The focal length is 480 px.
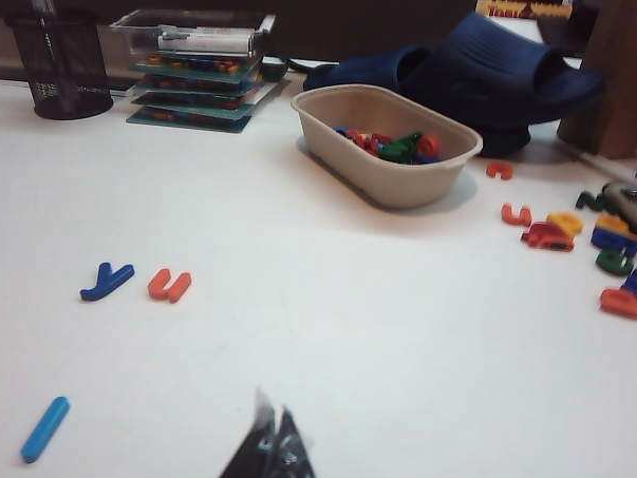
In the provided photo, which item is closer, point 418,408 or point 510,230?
point 418,408

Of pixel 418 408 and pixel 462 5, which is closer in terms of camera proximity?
pixel 418 408

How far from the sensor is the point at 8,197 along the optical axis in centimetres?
39.5

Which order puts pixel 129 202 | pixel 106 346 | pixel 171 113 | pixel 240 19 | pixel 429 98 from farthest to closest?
1. pixel 240 19
2. pixel 171 113
3. pixel 429 98
4. pixel 129 202
5. pixel 106 346

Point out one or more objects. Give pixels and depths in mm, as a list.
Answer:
- bar (45, 429): 224 mm

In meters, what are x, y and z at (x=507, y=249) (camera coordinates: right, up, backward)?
(0.143, -0.008, -0.363)

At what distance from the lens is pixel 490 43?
45.8 centimetres

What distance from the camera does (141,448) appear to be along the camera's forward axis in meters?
0.223

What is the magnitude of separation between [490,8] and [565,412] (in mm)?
1130

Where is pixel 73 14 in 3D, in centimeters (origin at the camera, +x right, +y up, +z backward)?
(-27.3, 25.1, -53.6)

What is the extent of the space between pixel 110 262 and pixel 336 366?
17.5 centimetres

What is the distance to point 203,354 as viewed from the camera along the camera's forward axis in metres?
0.270

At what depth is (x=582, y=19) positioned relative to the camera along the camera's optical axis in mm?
985

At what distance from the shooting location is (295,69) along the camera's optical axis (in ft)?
2.248

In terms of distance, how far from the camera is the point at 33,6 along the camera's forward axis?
52.1 cm

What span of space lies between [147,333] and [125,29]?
0.400 m

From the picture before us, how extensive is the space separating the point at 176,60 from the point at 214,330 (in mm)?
387

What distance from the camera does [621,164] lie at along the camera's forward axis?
492 millimetres
